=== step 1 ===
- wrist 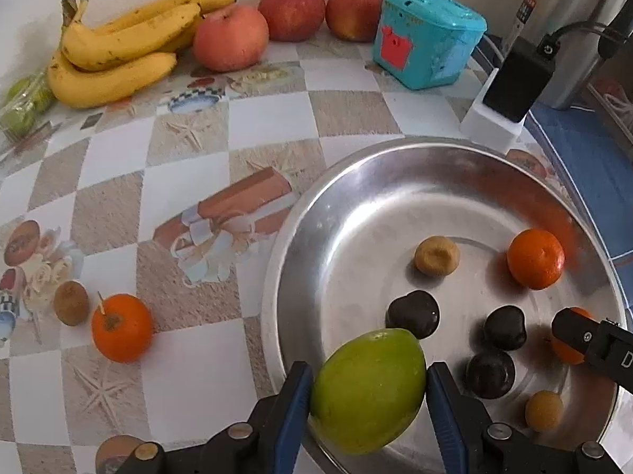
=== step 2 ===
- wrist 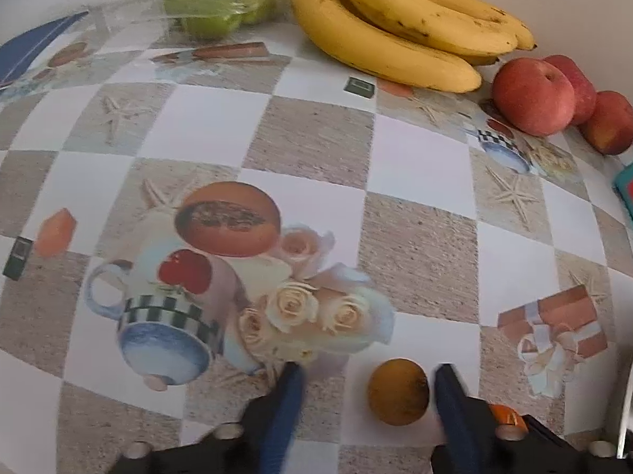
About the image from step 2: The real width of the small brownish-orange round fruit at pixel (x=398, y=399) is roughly 1 inch.
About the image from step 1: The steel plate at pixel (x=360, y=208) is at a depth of 8 inches.
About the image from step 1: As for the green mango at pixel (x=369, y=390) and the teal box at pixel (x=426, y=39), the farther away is the teal box.
